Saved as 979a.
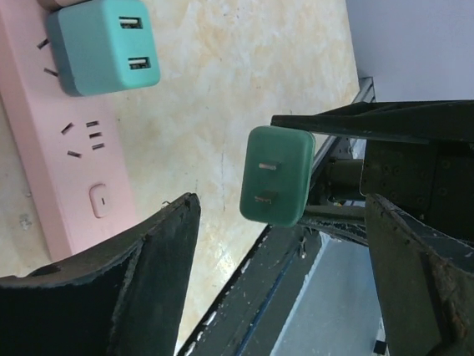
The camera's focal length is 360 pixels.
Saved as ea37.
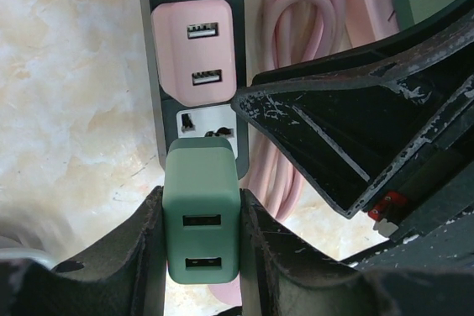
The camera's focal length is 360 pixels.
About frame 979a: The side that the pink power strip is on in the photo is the left.
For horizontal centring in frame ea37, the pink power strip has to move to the left.
